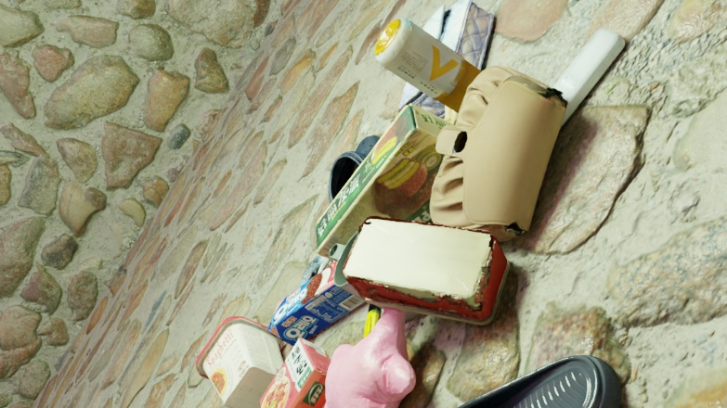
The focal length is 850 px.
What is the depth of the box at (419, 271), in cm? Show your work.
Edge pixels: (334, 249), (505, 283)
Actual size ≈ 19.0 cm
Size in the image = √((505 − 334)² + (283 − 249)²) = 174 px
Depth = focal length × actual size ÷ size in the image = 850 × 19.0 ÷ 174 = 92.8 cm
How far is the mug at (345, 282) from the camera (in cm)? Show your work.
Edge pixels: (354, 234), (411, 320)
Actual size ≈ 13.1 cm
Size in the image = √((411 − 354)² + (320 − 234)²) = 103 px
Depth = focal length × actual size ÷ size in the image = 850 × 13.1 ÷ 103 = 108.1 cm
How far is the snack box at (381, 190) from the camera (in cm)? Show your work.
Edge pixels: (433, 113), (323, 256)
Actual size ≈ 23.5 cm
Size in the image = √((433 − 323)² + (256 − 113)²) = 180 px
Depth = focal length × actual size ÷ size in the image = 850 × 23.5 ÷ 180 = 111.0 cm
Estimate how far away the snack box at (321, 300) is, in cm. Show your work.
Edge pixels: (268, 329), (335, 280)
Actual size ≈ 12.2 cm
Size in the image = √((335 − 268)² + (329 − 280)²) = 83 px
Depth = focal length × actual size ÷ size in the image = 850 × 12.2 ÷ 83 = 124.9 cm
